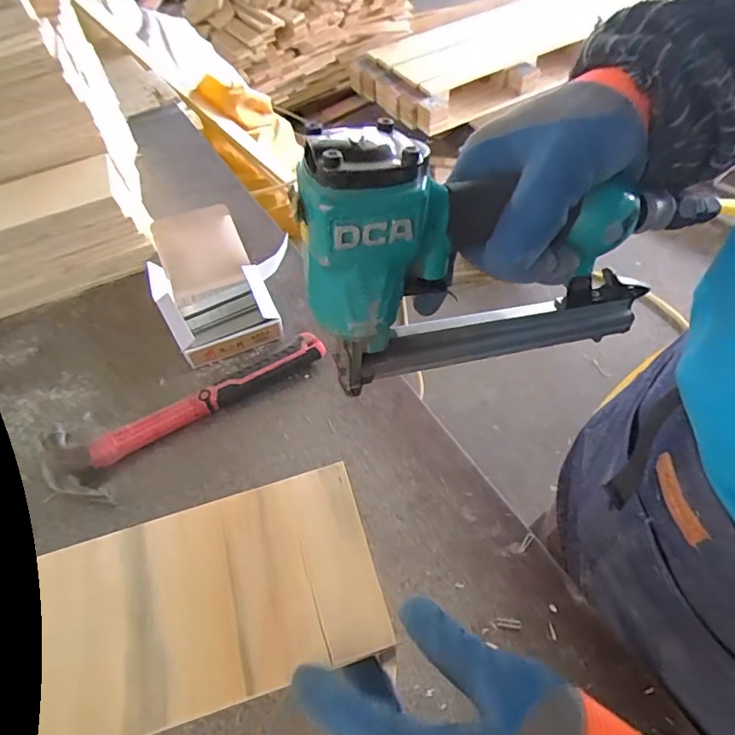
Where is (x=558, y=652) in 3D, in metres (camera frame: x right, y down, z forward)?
(0.162, 0.243, 0.444)

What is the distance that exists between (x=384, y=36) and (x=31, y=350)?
233.3 centimetres

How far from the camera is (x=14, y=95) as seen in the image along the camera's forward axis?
2.305ft

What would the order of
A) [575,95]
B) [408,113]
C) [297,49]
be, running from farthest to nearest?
[297,49], [408,113], [575,95]

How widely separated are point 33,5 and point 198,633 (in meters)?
0.915

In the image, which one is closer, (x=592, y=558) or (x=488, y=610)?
(x=488, y=610)

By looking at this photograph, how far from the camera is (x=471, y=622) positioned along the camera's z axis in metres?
0.459

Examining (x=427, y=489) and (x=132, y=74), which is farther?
(x=132, y=74)

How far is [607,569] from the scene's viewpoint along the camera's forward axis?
0.506 metres

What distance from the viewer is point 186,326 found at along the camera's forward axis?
0.664 m

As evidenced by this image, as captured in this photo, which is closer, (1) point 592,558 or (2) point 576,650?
(2) point 576,650

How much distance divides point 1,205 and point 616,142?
0.812m

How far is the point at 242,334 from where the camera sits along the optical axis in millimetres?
652

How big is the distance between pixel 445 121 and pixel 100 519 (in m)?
2.004

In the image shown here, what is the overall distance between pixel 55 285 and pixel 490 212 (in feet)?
2.301

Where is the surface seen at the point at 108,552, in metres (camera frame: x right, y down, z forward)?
(-0.162, 0.116, 0.325)

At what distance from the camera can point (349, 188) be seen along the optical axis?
230 millimetres

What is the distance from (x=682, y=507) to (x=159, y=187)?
93.3cm

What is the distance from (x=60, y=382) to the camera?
67.0 centimetres

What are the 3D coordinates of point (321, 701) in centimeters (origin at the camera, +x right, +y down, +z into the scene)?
(-2.2, 16.1, 25.1)

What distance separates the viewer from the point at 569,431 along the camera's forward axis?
1.383 metres

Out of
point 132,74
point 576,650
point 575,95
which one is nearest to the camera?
point 575,95

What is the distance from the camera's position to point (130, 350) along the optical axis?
2.283ft
